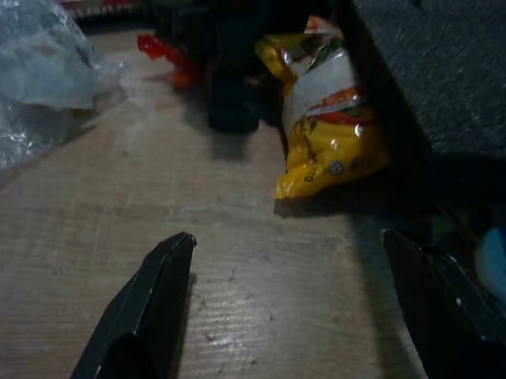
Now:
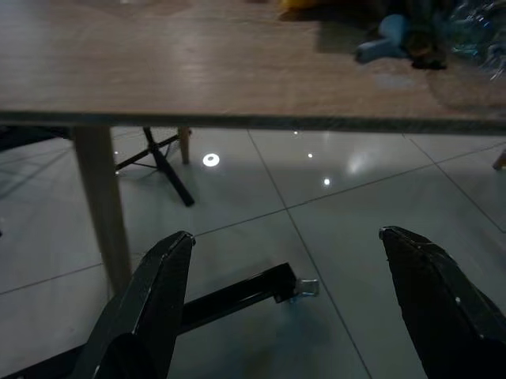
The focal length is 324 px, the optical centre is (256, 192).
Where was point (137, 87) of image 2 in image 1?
out of view
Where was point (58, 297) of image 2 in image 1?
out of view
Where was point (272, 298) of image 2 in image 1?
out of view
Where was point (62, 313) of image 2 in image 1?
out of view
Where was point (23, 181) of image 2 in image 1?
out of view
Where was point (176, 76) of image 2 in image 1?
out of view
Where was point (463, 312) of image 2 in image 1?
on the gripper
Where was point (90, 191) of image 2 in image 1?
out of view
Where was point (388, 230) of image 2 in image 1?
on the gripper
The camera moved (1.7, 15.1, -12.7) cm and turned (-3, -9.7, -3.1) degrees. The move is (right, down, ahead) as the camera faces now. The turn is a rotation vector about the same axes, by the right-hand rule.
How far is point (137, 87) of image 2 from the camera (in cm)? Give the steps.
In image 1: out of view, so can't triangulate
Estimated depth ~ 20.9 cm
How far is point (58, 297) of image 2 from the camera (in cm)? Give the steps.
In image 1: out of view, so can't triangulate
Estimated depth ~ 86.4 cm
